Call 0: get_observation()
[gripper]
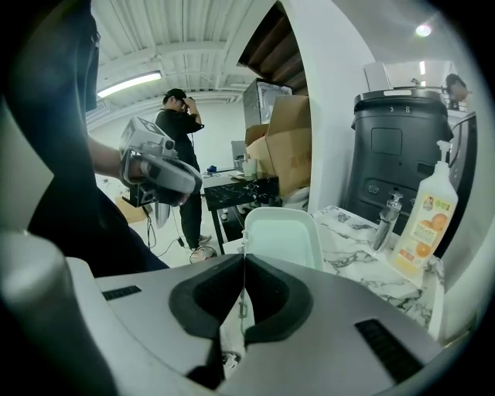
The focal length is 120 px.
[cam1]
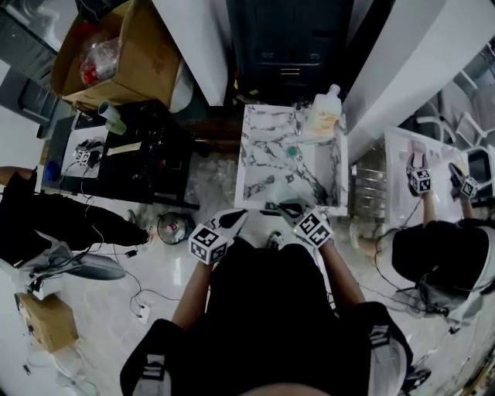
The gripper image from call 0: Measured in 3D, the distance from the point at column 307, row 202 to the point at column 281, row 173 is 0.57 metres.
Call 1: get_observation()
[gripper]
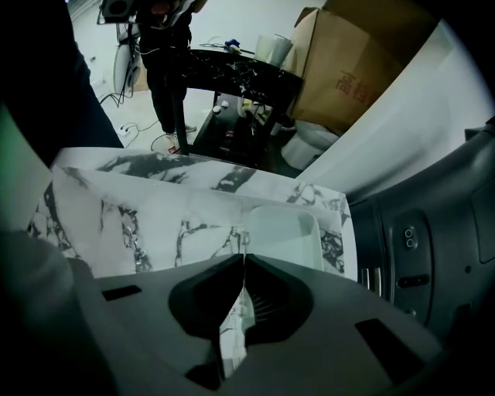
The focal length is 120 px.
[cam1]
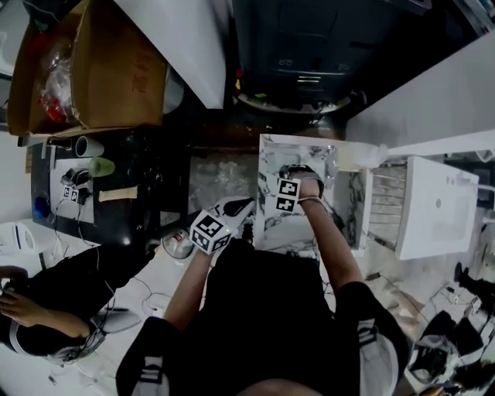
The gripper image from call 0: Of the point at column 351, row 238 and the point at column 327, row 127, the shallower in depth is the point at column 351, row 238.
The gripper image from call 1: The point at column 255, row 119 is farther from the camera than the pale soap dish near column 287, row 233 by 0.77 metres.
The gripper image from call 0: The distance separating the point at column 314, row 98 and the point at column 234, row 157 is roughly 2.50 metres.
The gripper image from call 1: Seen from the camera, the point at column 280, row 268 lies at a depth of 0.07 metres.
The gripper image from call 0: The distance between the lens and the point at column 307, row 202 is 1.16 metres.
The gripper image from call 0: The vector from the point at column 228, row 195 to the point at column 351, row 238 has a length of 0.62 metres.
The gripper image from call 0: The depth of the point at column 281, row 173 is 0.82 metres.
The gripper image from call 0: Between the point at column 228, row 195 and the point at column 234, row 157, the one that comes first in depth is the point at column 228, row 195.
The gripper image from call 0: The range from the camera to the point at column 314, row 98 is 0.55 metres.
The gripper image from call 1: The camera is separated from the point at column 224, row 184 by 0.09 metres.
